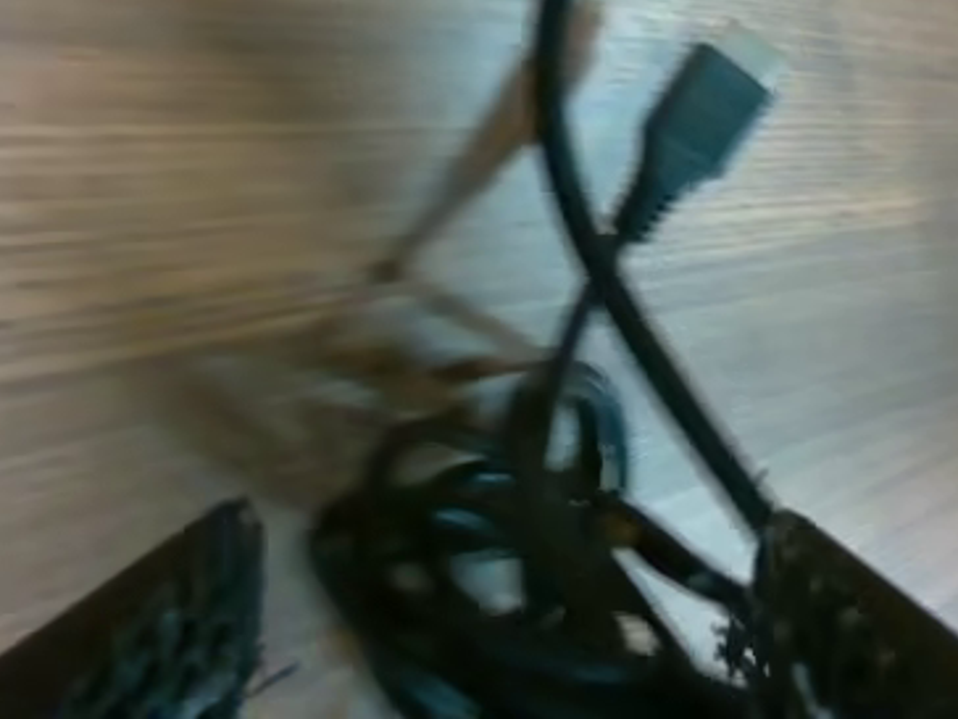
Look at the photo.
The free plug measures 0.8in across.
